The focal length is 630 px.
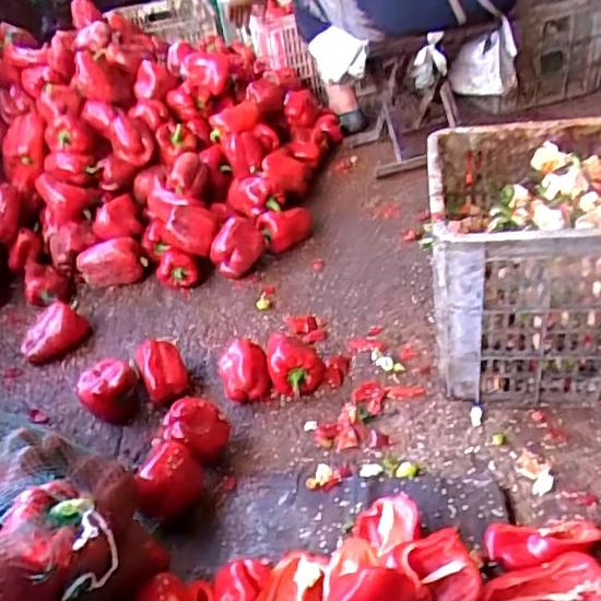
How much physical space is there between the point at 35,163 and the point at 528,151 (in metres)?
1.096

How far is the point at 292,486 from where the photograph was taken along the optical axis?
846 mm

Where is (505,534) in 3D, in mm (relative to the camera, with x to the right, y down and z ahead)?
(230, 263, 712)

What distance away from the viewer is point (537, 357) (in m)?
0.864

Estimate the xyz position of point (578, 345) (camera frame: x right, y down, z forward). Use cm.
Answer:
(37.0, 6.0, 84.4)

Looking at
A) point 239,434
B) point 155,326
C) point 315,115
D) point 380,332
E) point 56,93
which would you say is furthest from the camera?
point 315,115

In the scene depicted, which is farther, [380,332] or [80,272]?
[80,272]

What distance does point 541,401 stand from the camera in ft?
2.955

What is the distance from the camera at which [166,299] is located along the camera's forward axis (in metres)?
1.305

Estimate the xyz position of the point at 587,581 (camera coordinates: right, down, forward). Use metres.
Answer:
(0.290, 0.284, 0.640)

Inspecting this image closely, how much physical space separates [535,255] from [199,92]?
120.7 cm

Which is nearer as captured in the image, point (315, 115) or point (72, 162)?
point (72, 162)

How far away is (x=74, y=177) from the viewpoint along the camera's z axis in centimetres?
150.8

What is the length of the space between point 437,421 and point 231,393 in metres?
0.323

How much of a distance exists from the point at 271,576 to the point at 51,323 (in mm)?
699

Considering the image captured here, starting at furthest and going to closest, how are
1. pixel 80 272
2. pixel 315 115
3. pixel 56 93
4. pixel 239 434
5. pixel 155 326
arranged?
pixel 315 115 → pixel 56 93 → pixel 80 272 → pixel 155 326 → pixel 239 434

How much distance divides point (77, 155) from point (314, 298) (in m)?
0.719

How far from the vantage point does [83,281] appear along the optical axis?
4.550ft

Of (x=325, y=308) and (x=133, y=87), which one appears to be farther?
(x=133, y=87)

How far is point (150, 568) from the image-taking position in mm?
682

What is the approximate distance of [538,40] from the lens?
66.77 inches

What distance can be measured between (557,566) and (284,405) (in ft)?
1.508

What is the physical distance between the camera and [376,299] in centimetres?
117.9
